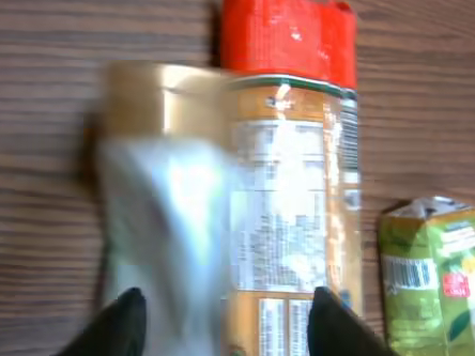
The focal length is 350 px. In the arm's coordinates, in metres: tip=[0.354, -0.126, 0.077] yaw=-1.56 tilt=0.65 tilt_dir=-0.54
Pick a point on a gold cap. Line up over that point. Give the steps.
Gold cap: pixel (147, 98)
Where the gripper would land: (175, 277)
Error right in the picture ≈ -0.014 m
Error up in the picture ≈ 0.070 m
Picture right, in the arm's axes = (cos(yaw), sin(yaw)) = (cos(-1.56), sin(-1.56)) = (0.011, -1.000)
Picture up, in the arm's axes = (-sin(yaw), cos(yaw)) = (1.000, 0.011)
Move = error right * picture right + error up * picture up = -0.014 * (0.011, -1.000) + 0.070 * (1.000, 0.011) = (0.070, 0.015) m
Goal = tip + move = (0.354, -0.126) + (0.070, 0.015) = (0.424, -0.111) m
Length of the move = sqrt(0.070^2 + 0.015^2) = 0.072 m
Already lined up (within 0.02 m)? 0.072 >= 0.02, so no
